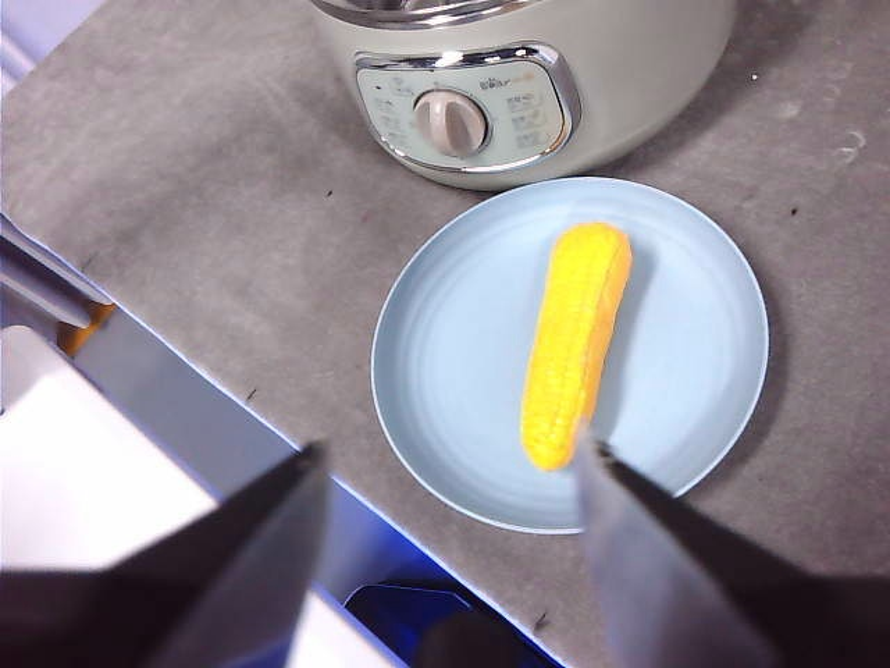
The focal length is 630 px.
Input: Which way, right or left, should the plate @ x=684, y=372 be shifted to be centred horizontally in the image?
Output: left
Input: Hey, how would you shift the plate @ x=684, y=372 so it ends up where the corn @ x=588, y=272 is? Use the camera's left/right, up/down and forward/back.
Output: 4.6 cm left, 5.0 cm up, 0.4 cm forward
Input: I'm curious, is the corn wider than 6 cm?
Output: no
